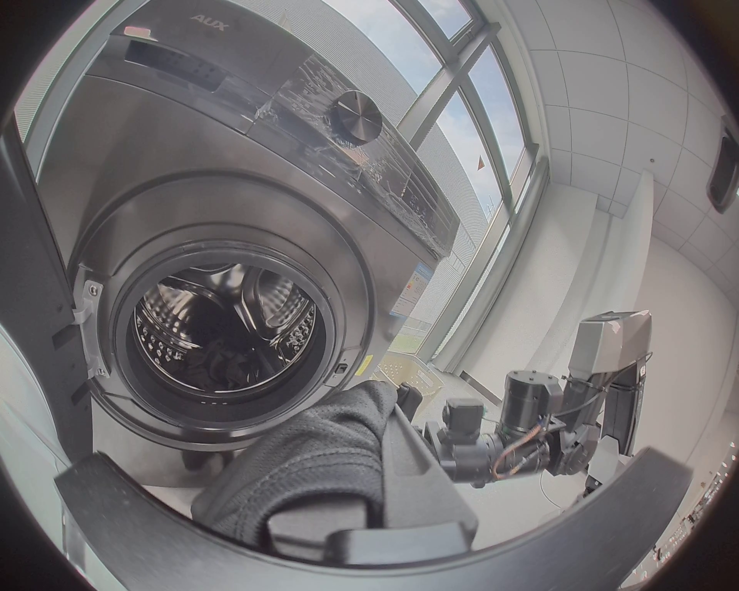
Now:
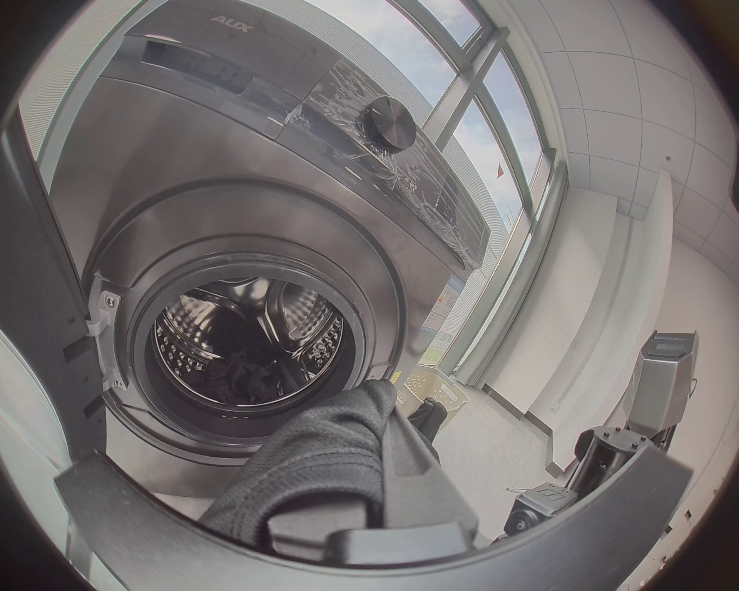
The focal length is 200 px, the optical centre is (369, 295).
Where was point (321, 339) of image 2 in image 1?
[298, 327]
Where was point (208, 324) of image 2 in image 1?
[186, 314]
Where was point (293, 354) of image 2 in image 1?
[271, 342]
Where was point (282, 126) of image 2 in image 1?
[251, 121]
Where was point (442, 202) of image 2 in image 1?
[409, 192]
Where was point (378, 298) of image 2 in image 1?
[346, 284]
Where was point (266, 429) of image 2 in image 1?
[244, 413]
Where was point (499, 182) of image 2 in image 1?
[479, 174]
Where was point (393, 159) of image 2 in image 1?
[359, 151]
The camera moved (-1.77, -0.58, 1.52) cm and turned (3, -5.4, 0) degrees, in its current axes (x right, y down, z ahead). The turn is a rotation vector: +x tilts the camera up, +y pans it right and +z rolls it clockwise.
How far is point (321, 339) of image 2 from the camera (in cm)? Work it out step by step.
Same point in image 1: (298, 327)
Lens distortion: small
Corrected for the turn = (298, 327) rotated by (-3, 5.4, 0) degrees = (318, 337)
Parallax in x = 318 - 321 = -3 px, too small to triangulate
Estimated depth ≈ 60.4 cm
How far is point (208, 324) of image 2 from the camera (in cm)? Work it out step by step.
Same point in image 1: (186, 314)
Lens distortion: too large to triangulate
Estimated depth ≈ 42.3 cm
